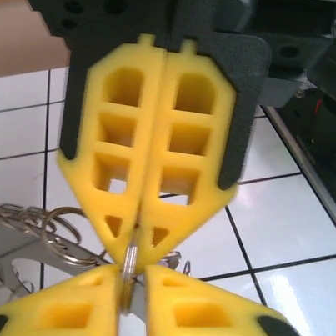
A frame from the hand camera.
- Along the viewing direction, how far away is the point at 4,186?
- 38.3 cm
- From this vantage point, how far off is the point at 278,132?
- 44.1 cm
- How far back from the point at 149,316 is the point at 111,6 along the optical axis?
- 3.0 cm
- If I'm looking through this camera, how far away is the point at 28,197?
- 37.2 cm
- What's the range from the camera to the point at 266,225?
- 35.5 cm
- what is distance of the point at 284,209 to the camera
- 36.8 cm
- Please give distance of the point at 4,186 from the point at 28,197.
- 4.0 cm
